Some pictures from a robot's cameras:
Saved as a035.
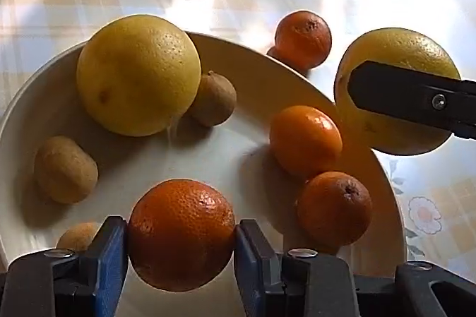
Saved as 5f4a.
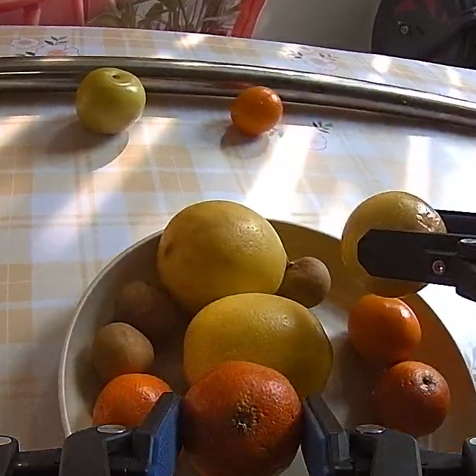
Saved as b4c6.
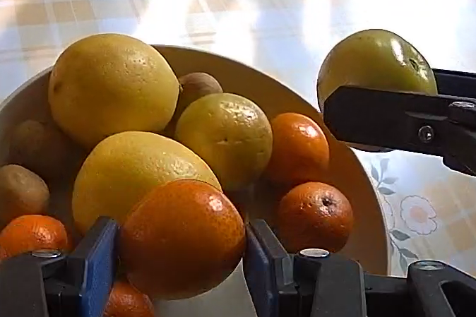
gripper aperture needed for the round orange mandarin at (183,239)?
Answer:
approx. 3.5 centimetres
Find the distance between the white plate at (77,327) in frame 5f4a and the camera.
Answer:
approx. 21.0 centimetres
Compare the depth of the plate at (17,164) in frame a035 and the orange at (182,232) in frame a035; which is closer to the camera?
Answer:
the orange
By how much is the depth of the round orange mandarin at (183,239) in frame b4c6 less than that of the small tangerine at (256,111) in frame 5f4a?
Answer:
22.7 centimetres
